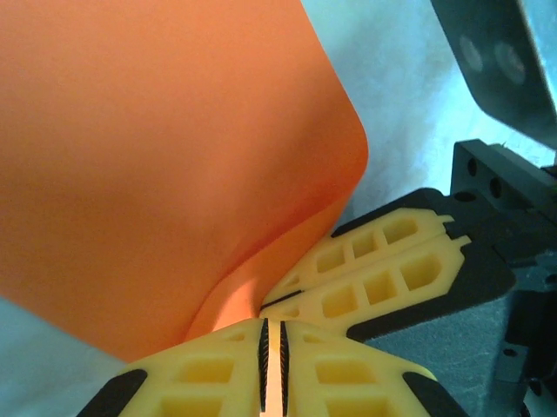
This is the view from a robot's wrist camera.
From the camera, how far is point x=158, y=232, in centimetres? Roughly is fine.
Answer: 8
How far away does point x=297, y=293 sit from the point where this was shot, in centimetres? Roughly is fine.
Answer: 11
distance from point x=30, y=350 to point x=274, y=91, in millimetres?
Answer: 84
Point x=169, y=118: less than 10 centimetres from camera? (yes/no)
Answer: yes
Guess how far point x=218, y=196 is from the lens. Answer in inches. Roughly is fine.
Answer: 4
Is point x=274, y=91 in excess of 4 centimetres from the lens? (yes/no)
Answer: yes
